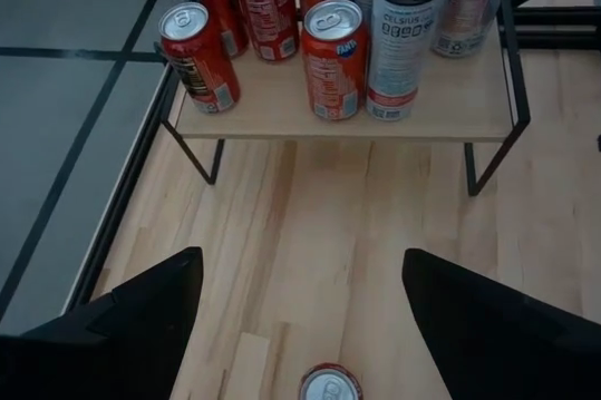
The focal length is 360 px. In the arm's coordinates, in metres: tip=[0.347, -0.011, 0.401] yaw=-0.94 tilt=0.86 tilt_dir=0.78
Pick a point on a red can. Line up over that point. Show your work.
Red can: at (329, 383)
Spot straight below the gripper: (335, 370)
Error right in the image ≈ -0.004 m
Error up in the image ≈ -0.021 m
Image right, in the arm's axes = (cos(yaw), sin(yaw)) = (cos(-0.94), sin(-0.94)) = (0.590, -0.808)
Image up, in the arm's axes = (-sin(yaw), cos(yaw)) = (0.808, 0.590)
Move = error right × image right + error up × image up = -0.004 × (0.590, -0.808) + (-0.021) × (0.808, 0.590) = (-0.019, -0.009) m
New position = tip + move = (0.347, -0.011) + (-0.019, -0.009) = (0.328, -0.020) m
Length of the move = √((-0.019)² + (-0.009)²) = 0.021 m
Already lined up (within 0.02 m)? 0.021 ≥ 0.02, so no
